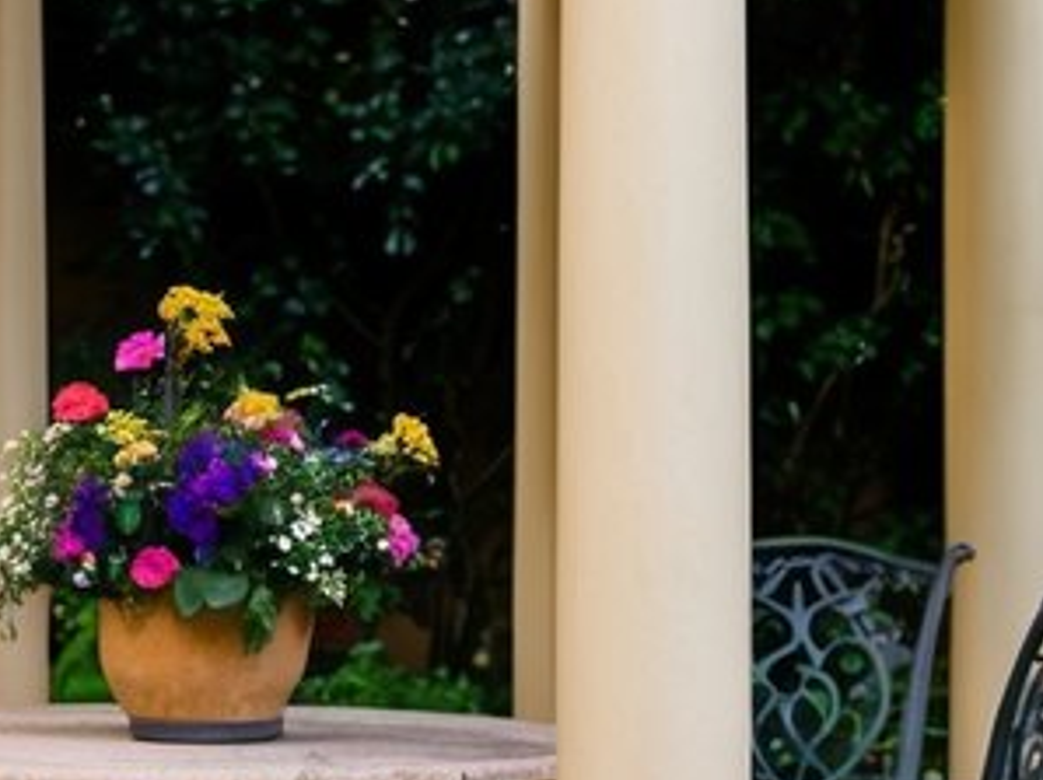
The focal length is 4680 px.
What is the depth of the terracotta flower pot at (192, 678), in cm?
845.3
